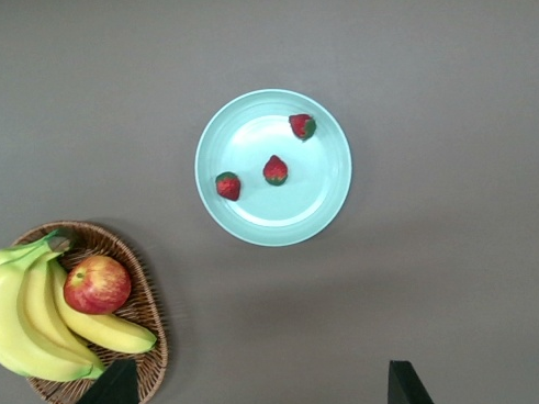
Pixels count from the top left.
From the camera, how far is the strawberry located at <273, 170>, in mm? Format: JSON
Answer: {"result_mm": 530}
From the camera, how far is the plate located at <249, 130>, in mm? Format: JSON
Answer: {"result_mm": 552}
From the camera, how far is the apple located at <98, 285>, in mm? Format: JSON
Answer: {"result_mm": 509}
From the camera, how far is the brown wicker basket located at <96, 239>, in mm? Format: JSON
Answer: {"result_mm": 552}
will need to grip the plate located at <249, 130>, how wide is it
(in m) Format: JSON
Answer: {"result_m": 0.196}
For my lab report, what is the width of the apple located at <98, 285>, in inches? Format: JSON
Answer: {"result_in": 3.0}
